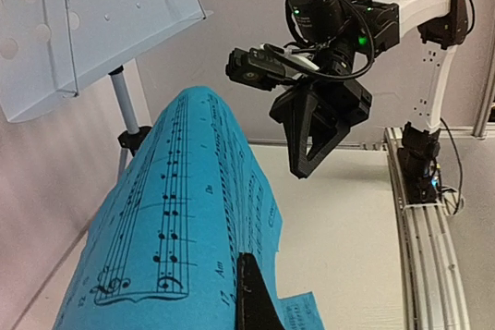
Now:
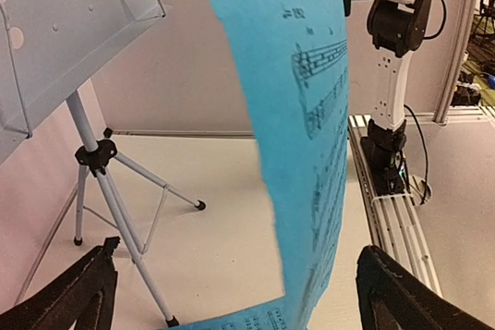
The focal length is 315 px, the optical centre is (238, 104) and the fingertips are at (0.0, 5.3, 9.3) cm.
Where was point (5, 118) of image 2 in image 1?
[58, 83]
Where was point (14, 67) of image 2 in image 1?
[70, 42]
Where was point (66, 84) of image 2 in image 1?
[113, 63]
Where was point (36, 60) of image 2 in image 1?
[89, 41]
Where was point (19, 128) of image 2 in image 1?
[70, 89]
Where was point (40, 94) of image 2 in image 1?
[90, 69]
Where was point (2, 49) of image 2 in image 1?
[61, 27]
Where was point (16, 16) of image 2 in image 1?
[74, 3]
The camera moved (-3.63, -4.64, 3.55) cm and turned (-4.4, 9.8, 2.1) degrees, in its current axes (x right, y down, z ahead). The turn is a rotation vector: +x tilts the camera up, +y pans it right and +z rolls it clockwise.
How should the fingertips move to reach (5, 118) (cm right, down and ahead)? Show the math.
In image 1: (58, 83)
Lens distortion: too large to triangulate
Depth by eye ≈ 21.2 cm
Right of the camera ≈ -19.5 cm
Down from the camera ≈ 1.2 cm
From the fingertips = (right, down, depth) - fingertips = (-19.5, 1.2, 21.2) - (0.0, 5.3, 9.3) = (-19.5, -4.1, 11.9) cm
Between the fingers? no
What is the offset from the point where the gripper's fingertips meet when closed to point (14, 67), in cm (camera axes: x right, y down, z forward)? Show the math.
In image 1: (70, 42)
Lens distortion: noticeable, but triangulation still works here
With the camera's turn undone = (70, 42) rotated by (4.4, -9.8, -2.1) degrees = (-14, 15)
Parallax in y = 15 - 67 = -52 px
Pixels from centre = 15 - 104 = -89 px
Depth = (focal length × move down - pixels from centre × move ahead) / parallax = (315 × (-4.64) - (-89) × 3.55) / (-52) = (-1461.6 - (-315.95)) / (-52) = -1145.65 / (-52) = 22.0 cm
Right of the camera ≈ -19.1 cm
Down from the camera ≈ -3.2 cm
From the fingertips = (right, down, depth) - fingertips = (-19.1, -3.2, 22.0) - (0.0, 5.3, 9.3) = (-19.1, -8.5, 12.7) cm
Between the fingers? no
